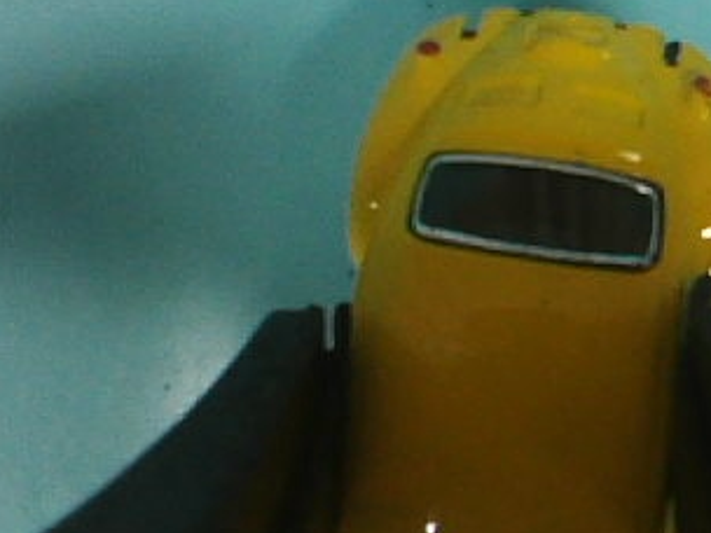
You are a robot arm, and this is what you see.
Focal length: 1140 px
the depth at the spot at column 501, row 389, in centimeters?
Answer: 11.5 cm
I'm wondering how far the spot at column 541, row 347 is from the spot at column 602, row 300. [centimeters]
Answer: 0.8 cm
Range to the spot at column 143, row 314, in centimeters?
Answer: 18.0 cm
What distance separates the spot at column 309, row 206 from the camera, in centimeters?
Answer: 17.6 cm
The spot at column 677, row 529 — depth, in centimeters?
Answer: 11.8 cm
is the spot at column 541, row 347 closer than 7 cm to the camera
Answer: No
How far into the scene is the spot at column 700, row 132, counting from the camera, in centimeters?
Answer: 12.6 cm
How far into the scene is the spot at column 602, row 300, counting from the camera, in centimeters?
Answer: 11.4 cm
